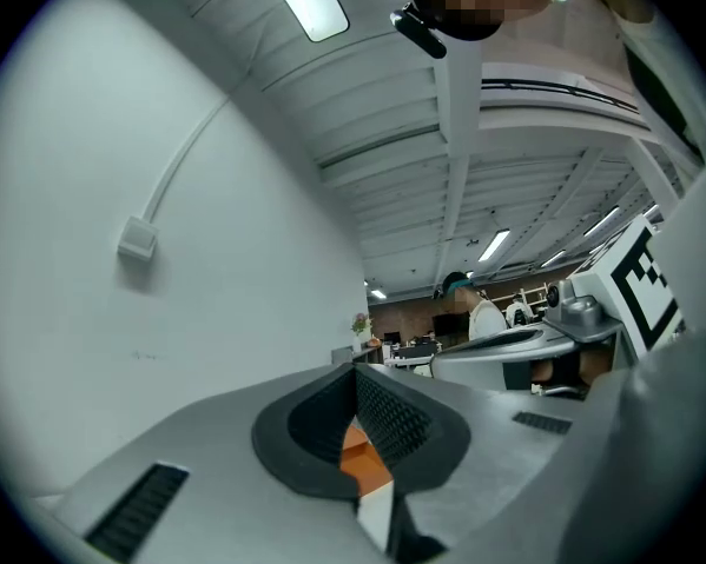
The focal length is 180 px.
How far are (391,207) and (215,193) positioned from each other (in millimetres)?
2027

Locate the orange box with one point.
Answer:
(360, 457)

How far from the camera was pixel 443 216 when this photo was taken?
2.352m

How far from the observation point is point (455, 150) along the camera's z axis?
112.6cm

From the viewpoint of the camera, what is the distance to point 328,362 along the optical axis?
1027 millimetres

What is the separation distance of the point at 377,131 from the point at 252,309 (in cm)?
157.0

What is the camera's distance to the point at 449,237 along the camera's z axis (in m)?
2.607

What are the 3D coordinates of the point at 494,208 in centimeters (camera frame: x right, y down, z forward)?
(213.7, -109.3, 215.2)

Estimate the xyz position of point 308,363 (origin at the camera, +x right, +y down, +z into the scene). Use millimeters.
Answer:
(-227, 416, 850)

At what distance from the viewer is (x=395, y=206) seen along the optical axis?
6.992ft

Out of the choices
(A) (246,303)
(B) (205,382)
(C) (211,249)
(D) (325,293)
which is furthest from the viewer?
(D) (325,293)

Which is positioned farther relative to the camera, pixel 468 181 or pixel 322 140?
pixel 468 181

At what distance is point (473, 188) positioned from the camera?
71.80 inches

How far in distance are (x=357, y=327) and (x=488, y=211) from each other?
262.2 centimetres

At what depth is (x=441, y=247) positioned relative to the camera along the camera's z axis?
3.104 m

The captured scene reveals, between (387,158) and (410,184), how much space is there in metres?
0.604

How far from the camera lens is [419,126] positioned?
1.138 m

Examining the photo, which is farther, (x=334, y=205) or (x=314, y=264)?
(x=334, y=205)
